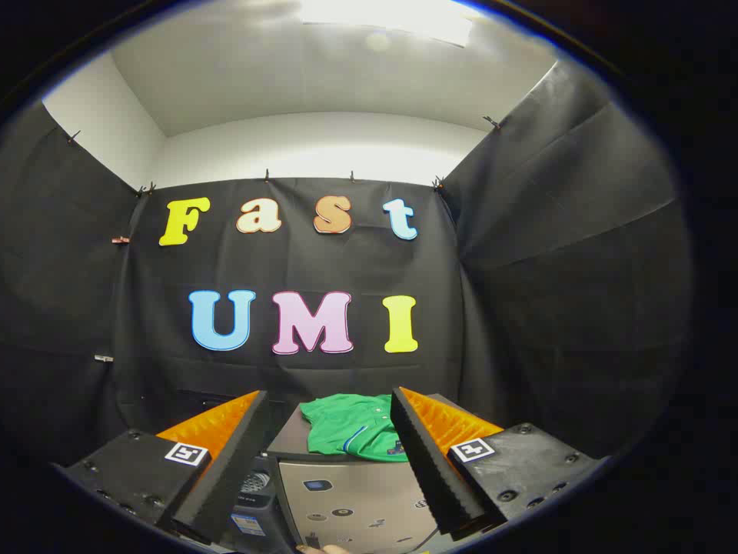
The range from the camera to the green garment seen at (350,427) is 41.2 centimeters.
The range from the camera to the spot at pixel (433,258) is 131.3 centimeters.
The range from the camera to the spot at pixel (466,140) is 207.5 centimeters.
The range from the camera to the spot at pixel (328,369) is 101.9 centimeters.
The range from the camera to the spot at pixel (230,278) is 107.1 centimeters.
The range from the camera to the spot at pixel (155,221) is 107.3 centimeters.
